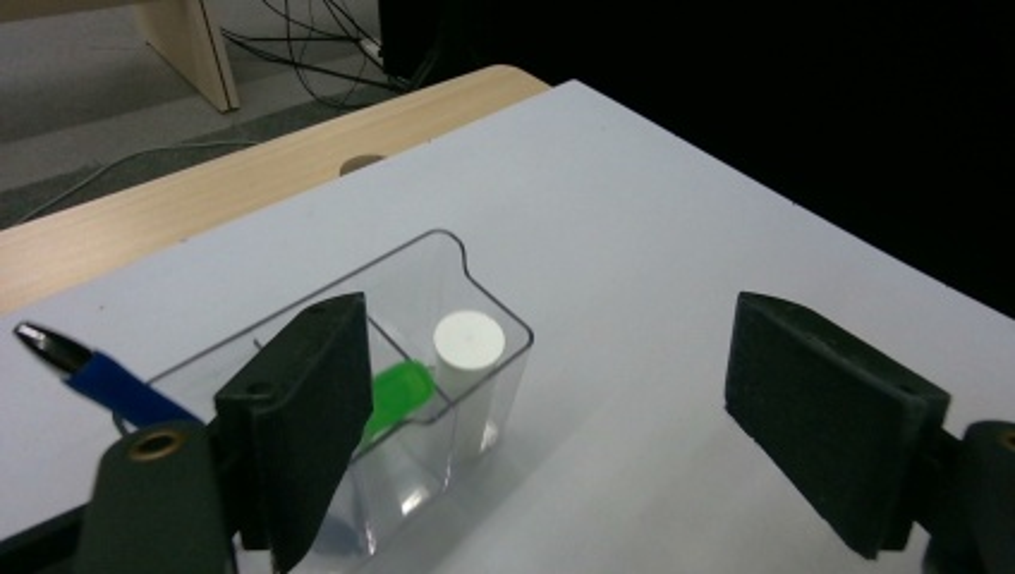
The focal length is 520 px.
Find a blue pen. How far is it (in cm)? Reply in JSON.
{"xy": [94, 374], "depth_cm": 13.5}
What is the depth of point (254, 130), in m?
1.460
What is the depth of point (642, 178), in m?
0.437
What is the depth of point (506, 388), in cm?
21.3
